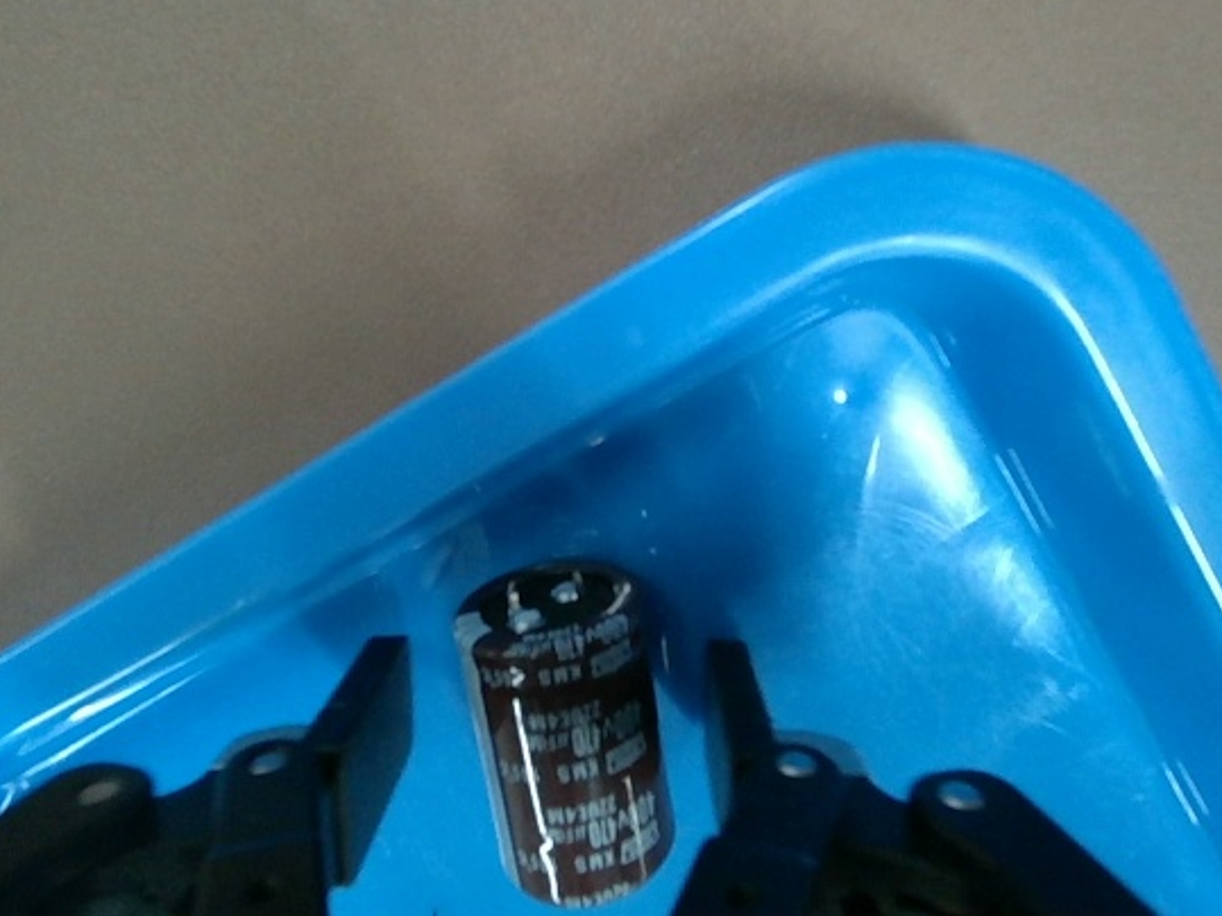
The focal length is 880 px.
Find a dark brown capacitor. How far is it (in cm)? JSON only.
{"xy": [554, 654], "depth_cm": 12.6}
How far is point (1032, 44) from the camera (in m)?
0.13
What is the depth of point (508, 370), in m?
0.11
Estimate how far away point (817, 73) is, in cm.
13.0
